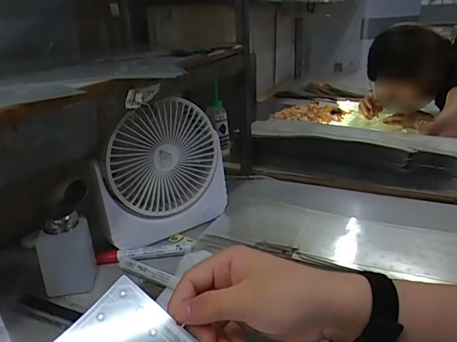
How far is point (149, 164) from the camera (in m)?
0.53
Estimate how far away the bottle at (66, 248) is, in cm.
46.4
